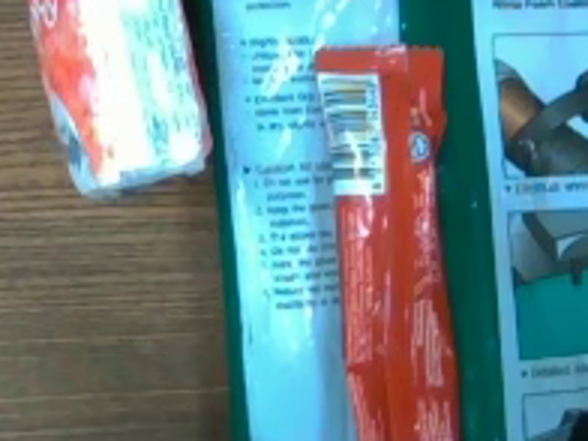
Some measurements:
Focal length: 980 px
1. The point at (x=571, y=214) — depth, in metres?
0.281 metres
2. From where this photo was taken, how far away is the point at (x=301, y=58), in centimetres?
26.0 centimetres
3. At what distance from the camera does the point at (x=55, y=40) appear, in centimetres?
20.8 centimetres
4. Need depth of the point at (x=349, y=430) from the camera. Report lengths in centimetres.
26.0 centimetres
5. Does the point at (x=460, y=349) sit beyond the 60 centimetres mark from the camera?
no
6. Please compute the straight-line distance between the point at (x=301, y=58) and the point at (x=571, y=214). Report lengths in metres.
0.083 metres
